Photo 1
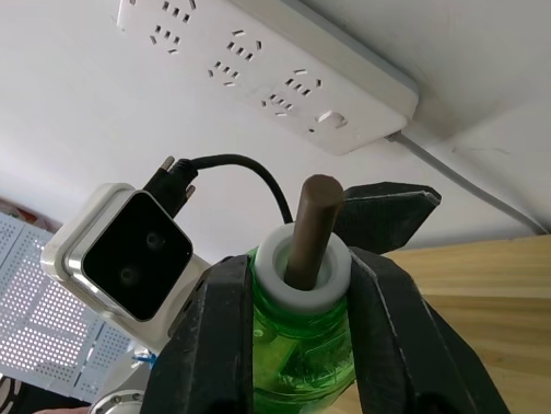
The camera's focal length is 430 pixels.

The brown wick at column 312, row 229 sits 0.078 metres from the camera.
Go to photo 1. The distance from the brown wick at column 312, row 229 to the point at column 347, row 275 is 0.018 metres.
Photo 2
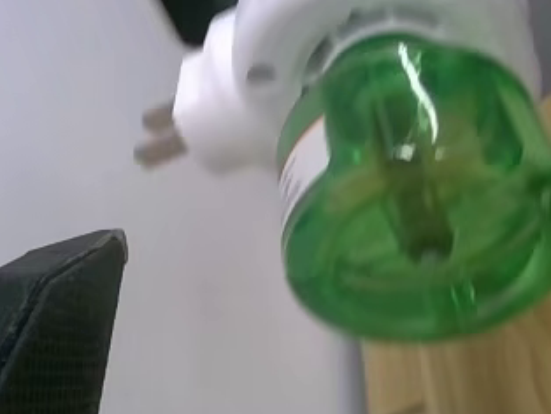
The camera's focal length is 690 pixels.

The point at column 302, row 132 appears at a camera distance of 0.112 metres.
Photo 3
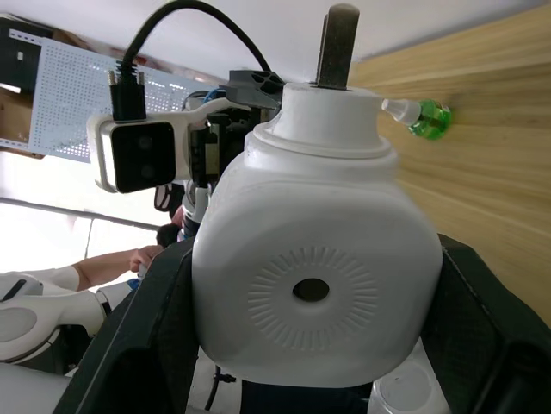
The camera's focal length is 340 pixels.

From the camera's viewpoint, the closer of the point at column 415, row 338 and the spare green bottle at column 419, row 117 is the point at column 415, row 338.
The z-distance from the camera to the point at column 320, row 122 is 0.071 metres.
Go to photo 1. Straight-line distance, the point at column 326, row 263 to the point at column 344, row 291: 0.007 metres.
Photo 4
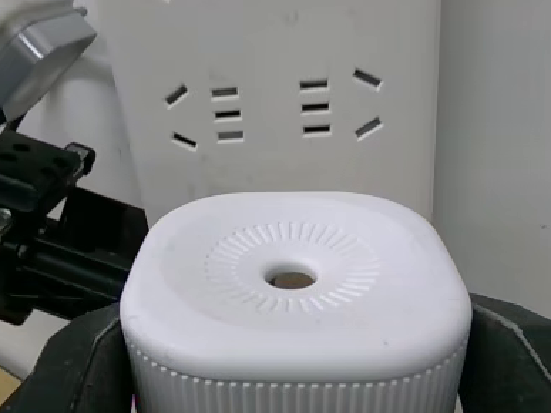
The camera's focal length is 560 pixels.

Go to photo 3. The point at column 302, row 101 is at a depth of 0.072 metres.
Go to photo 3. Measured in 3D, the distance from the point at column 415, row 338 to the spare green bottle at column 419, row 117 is 0.365 metres.
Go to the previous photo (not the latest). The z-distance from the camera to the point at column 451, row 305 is 0.073 metres.
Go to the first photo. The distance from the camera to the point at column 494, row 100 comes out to 0.261 metres.
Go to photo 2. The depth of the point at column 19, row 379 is 0.068 metres.
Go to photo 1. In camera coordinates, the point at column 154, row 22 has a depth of 0.261 metres.
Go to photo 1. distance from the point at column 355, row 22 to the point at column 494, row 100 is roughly 0.097 metres
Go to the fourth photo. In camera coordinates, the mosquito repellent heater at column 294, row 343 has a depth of 0.075 metres.
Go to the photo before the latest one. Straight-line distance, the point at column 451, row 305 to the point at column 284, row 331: 0.038 metres.
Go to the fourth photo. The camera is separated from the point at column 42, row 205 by 0.178 metres.
